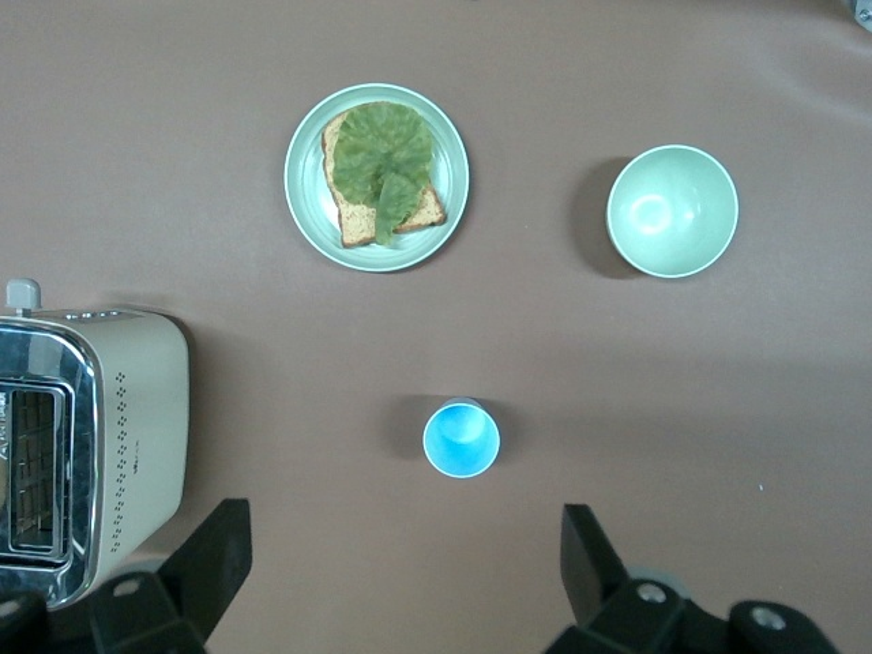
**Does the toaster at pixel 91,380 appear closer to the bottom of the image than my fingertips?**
No

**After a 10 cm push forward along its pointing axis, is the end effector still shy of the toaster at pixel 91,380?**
Yes

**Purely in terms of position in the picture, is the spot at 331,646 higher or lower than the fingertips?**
Lower

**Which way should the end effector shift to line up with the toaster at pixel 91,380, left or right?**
Left

